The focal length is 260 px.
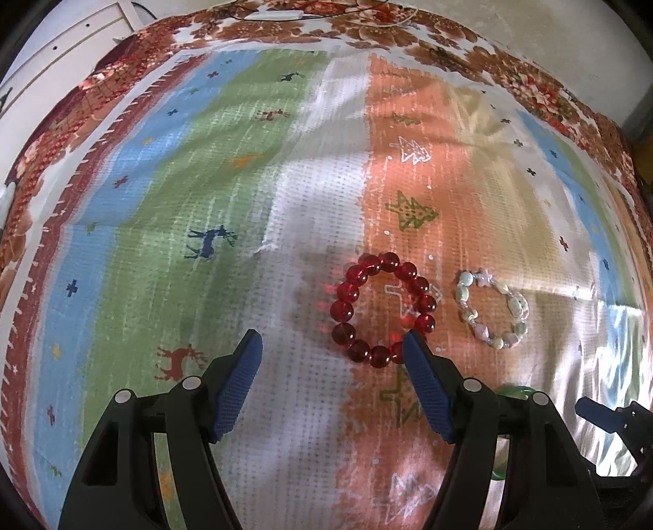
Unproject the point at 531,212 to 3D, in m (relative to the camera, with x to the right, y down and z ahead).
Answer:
(0.221, -0.059, 0.207)

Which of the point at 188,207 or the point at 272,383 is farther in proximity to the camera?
the point at 188,207

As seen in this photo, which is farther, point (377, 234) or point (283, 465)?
point (377, 234)

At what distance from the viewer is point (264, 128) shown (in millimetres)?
220

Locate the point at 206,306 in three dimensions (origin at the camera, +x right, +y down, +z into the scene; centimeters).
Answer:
(-7.3, 2.5, 14.3)

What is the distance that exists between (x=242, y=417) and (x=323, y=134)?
0.236 meters

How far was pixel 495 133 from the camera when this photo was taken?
0.270 meters

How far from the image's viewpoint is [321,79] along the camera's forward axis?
268 mm

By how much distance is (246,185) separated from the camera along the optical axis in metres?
0.183

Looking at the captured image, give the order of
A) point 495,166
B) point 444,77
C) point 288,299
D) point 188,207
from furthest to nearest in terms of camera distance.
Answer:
1. point 444,77
2. point 495,166
3. point 188,207
4. point 288,299

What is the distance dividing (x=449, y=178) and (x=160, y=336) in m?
0.266

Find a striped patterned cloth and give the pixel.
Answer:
(202,196)

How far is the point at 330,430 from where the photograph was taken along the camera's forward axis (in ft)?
0.392

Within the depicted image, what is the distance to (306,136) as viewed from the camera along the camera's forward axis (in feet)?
0.714

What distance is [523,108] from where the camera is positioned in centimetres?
35.5

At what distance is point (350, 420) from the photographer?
123mm

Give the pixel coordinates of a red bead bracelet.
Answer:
[383, 308]

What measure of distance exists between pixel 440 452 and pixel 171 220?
24.5 cm

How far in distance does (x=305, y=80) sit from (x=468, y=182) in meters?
0.233

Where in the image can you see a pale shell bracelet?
(491,308)
